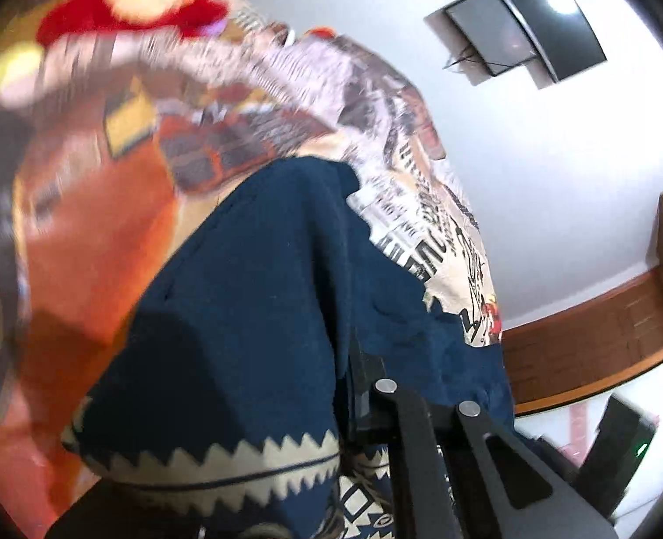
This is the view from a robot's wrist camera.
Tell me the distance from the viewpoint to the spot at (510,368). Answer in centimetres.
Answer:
166.6cm.
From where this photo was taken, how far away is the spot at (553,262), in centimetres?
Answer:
146.3cm.
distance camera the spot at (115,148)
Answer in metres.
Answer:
0.096m.
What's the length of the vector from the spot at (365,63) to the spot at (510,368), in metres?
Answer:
2.181m.
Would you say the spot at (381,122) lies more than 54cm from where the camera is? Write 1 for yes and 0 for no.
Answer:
0
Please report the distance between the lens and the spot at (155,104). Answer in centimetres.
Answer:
11.9cm.
